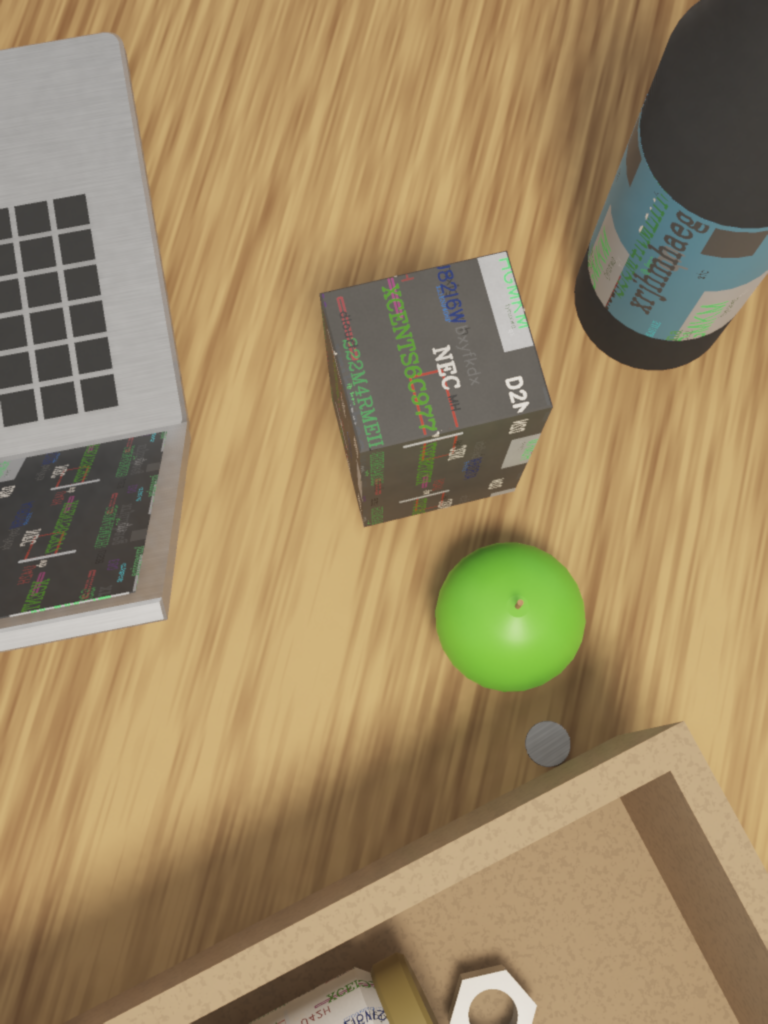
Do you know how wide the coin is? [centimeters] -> About 2.0 cm across.
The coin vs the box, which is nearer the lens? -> Pretty sure it's the box.
